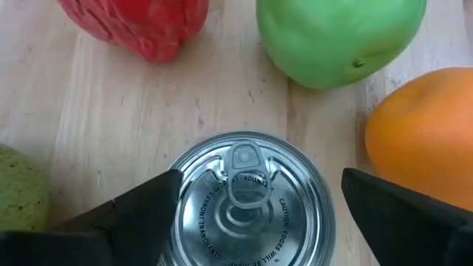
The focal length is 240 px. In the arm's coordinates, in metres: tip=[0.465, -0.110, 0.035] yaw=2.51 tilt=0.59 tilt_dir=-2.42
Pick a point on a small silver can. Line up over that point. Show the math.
Small silver can: pixel (244, 203)
Where the gripper would land: (253, 178)
Error right in the picture ≈ -0.005 m
Error up in the picture ≈ -0.012 m
Picture right, in the arm's axes = (cos(yaw), sin(yaw)) = (cos(2.51), sin(2.51)) = (-0.807, 0.590)
Picture up, in the arm's axes = (-sin(yaw), cos(yaw)) = (-0.590, -0.807)
Move = error right × picture right + error up × picture up = -0.005 × (-0.807, 0.590) + (-0.012) × (-0.590, -0.807) = (0.011, 0.007) m
Target = tip + move = (0.465, -0.110) + (0.011, 0.007) = (0.476, -0.103) m
Length of the move = √(0.011² + 0.007²) = 0.013 m
Lined up to begin with (within 0.02 m)? 0.013 < 0.02, so yes
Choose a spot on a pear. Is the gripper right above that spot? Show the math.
Pear: pixel (18, 193)
Where the gripper would land: (253, 178)
Error right in the picture ≈ -0.097 m
Error up in the picture ≈ -0.006 m
Picture right, in the arm's axes = (cos(yaw), sin(yaw)) = (cos(2.51), sin(2.51)) = (-0.807, 0.590)
Picture up, in the arm's axes = (-sin(yaw), cos(yaw)) = (-0.590, -0.807)
Move = error right × picture right + error up × picture up = -0.097 × (-0.807, 0.590) + (-0.006) × (-0.590, -0.807) = (0.082, -0.052) m
Target = tip + move = (0.465, -0.110) + (0.082, -0.052) = (0.547, -0.162) m
Length of the move = √(0.082² + (-0.052)²) = 0.097 m
Lined up (within 0.02 m)? 0.097 ≥ 0.02, so no
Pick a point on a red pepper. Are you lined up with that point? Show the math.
Red pepper: pixel (141, 23)
Where the gripper would land: (253, 178)
Error right in the picture ≈ -0.053 m
Error up in the picture ≈ 0.063 m
Picture right, in the arm's axes = (cos(yaw), sin(yaw)) = (cos(2.51), sin(2.51)) = (-0.807, 0.590)
Picture up, in the arm's axes = (-sin(yaw), cos(yaw)) = (-0.590, -0.807)
Move = error right × picture right + error up × picture up = -0.053 × (-0.807, 0.590) + 0.063 × (-0.590, -0.807) = (0.006, -0.082) m
Target = tip + move = (0.465, -0.110) + (0.006, -0.082) = (0.471, -0.192) m
Length of the move = √(0.006² + (-0.082)²) = 0.082 m
Lined up (within 0.02 m)? 0.082 ≥ 0.02, so no
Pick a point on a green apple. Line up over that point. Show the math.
Green apple: pixel (340, 37)
Where the gripper would land: (253, 178)
Error right in the picture ≈ 0.030 m
Error up in the picture ≈ 0.057 m
Picture right, in the arm's axes = (cos(yaw), sin(yaw)) = (cos(2.51), sin(2.51)) = (-0.807, 0.590)
Picture up, in the arm's axes = (-sin(yaw), cos(yaw)) = (-0.590, -0.807)
Move = error right × picture right + error up × picture up = 0.030 × (-0.807, 0.590) + 0.057 × (-0.590, -0.807) = (-0.058, -0.028) m
Target = tip + move = (0.465, -0.110) + (-0.058, -0.028) = (0.407, -0.138) m
Length of the move = √((-0.058)² + (-0.028)²) = 0.064 m
Lined up to begin with (within 0.02 m)? 0.064 ≥ 0.02, so no
